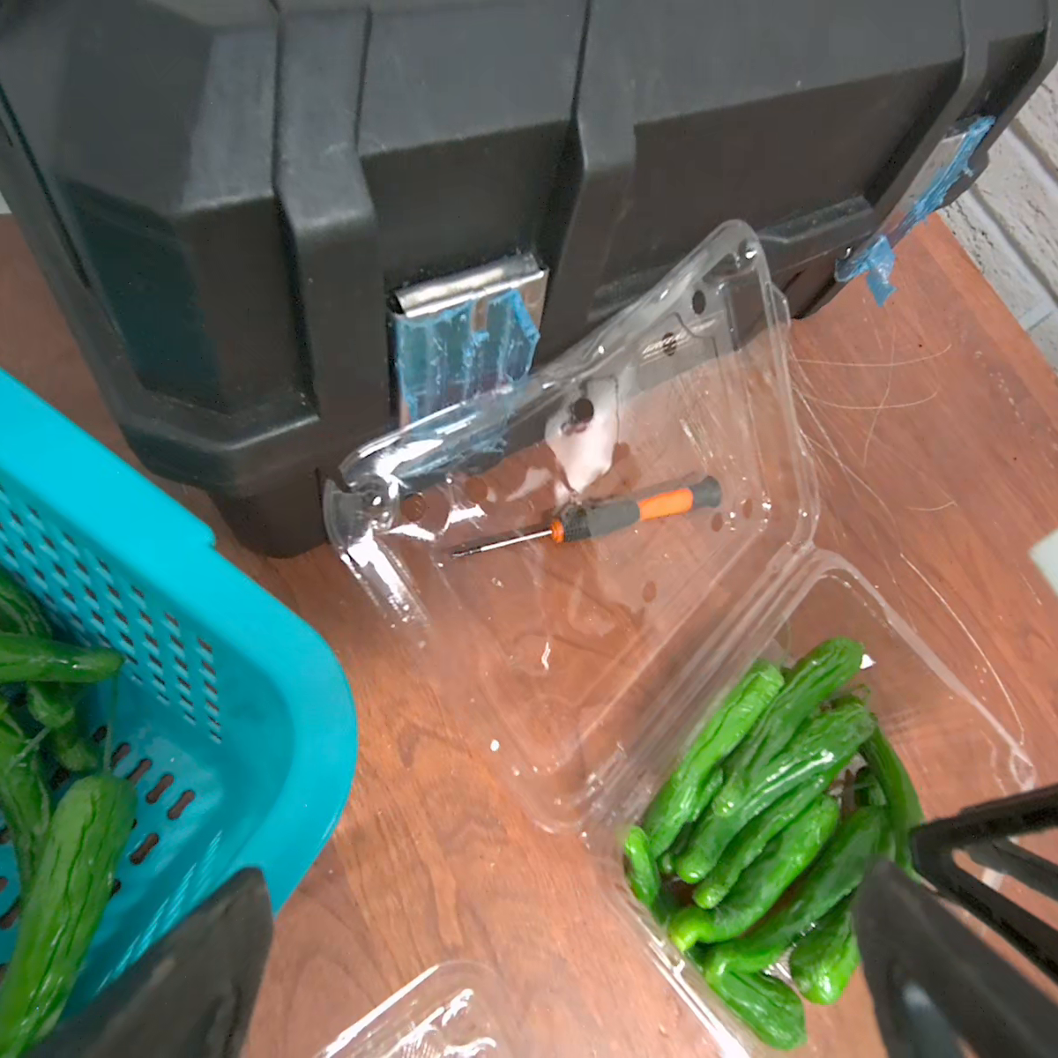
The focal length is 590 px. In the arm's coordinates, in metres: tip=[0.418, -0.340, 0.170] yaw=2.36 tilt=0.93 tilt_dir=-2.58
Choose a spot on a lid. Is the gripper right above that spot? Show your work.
Lid: pixel (696, 587)
Going straight down, the gripper lands at: (461, 846)
Offset right in the image: about 0.108 m
Offset up in the image: about 0.107 m
Image right, in the arm's axes = (cos(yaw), sin(yaw)) = (cos(2.36), sin(2.36)) = (-0.710, 0.704)
Image up, in the arm's axes = (-sin(yaw), cos(yaw)) = (-0.704, -0.710)
Move = offset right * image right + offset up * image up = 0.108 * (-0.710, 0.704) + 0.107 * (-0.704, -0.710) = (-0.152, 0.000) m
Target = tip + move = (0.418, -0.340) + (-0.152, 0.000) = (0.266, -0.340) m
Length of the move = sqrt((-0.152)^2 + 0.000^2) = 0.152 m
Lined up (within 0.02 m)? 0.152 >= 0.02, so no
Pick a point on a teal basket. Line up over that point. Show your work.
Teal basket: pixel (249, 640)
Going straight down, the gripper lands at: (461, 846)
Offset right in the image: about -0.063 m
Offset up in the image: about 0.043 m
Image right, in the arm's axes = (cos(yaw), sin(yaw)) = (cos(2.36), sin(2.36)) = (-0.710, 0.704)
Image up, in the arm's axes = (-sin(yaw), cos(yaw)) = (-0.704, -0.710)
Move = offset right * image right + offset up * image up = -0.063 * (-0.710, 0.704) + 0.043 * (-0.704, -0.710) = (0.014, -0.075) m
Target = tip + move = (0.418, -0.340) + (0.014, -0.075) = (0.432, -0.415) m
Length of the move = sqrt(0.014^2 + (-0.075)^2) = 0.076 m
Lined up before the move (within 0.02 m)? 0.076 >= 0.02, so no
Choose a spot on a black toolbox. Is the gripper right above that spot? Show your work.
Black toolbox: pixel (470, 137)
Going straight down, the gripper lands at: (461, 846)
Offset right in the image: about -0.028 m
Offset up in the image: about 0.127 m
Image right, in the arm's axes = (cos(yaw), sin(yaw)) = (cos(2.36), sin(2.36)) = (-0.710, 0.704)
Image up, in the arm's axes = (-sin(yaw), cos(yaw)) = (-0.704, -0.710)
Move = offset right * image right + offset up * image up = -0.028 * (-0.710, 0.704) + 0.127 * (-0.704, -0.710) = (-0.070, -0.110) m
Target = tip + move = (0.418, -0.340) + (-0.070, -0.110) = (0.348, -0.450) m
Length of the move = sqrt((-0.070)^2 + (-0.110)^2) = 0.130 m
Lined up (within 0.02 m)? 0.130 >= 0.02, so no
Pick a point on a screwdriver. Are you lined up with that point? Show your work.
Screwdriver: pixel (614, 517)
Going straight down, the gripper lands at: (461, 846)
Offset right in the image: about 0.065 m
Offset up in the image: about 0.136 m
Image right, in the arm's axes = (cos(yaw), sin(yaw)) = (cos(2.36), sin(2.36)) = (-0.710, 0.704)
Image up, in the arm's axes = (-sin(yaw), cos(yaw)) = (-0.704, -0.710)
Move = offset right * image right + offset up * image up = 0.065 * (-0.710, 0.704) + 0.136 * (-0.704, -0.710) = (-0.142, -0.051) m
Target = tip + move = (0.418, -0.340) + (-0.142, -0.051) = (0.276, -0.391) m
Length of the move = sqrt((-0.142)^2 + (-0.051)^2) = 0.151 m
Lined up (within 0.02 m)? 0.151 >= 0.02, so no
